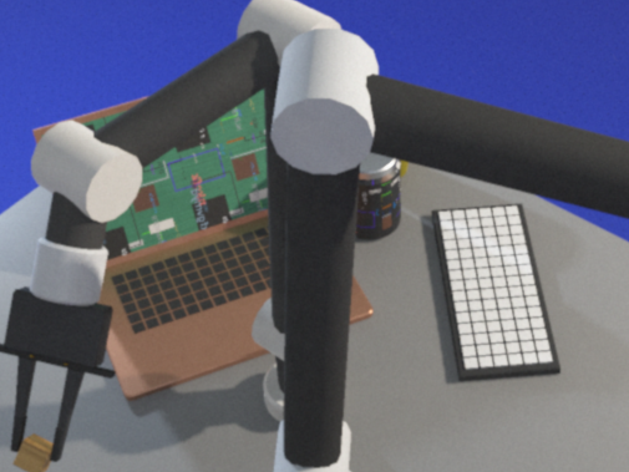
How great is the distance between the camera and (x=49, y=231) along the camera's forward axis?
4.128ft

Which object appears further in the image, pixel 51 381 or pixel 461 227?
pixel 461 227

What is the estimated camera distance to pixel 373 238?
186.9 centimetres

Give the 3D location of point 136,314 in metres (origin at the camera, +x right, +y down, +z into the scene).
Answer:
(-0.238, 0.105, 1.788)

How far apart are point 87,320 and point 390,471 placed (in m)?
0.503

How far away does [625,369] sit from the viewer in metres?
1.696

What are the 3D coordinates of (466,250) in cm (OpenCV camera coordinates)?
(20.9, 2.1, 183.1)

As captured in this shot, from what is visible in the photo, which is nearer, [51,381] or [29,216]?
[51,381]

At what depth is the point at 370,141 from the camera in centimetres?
108.4

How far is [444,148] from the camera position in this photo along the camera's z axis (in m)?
1.098

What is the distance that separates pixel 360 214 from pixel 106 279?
1.180 feet

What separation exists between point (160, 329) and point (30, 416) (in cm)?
20.1

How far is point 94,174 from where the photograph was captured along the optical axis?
1219mm

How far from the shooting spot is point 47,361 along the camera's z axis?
128.4cm

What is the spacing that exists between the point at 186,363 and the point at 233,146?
325mm

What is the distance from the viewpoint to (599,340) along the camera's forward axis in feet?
5.678
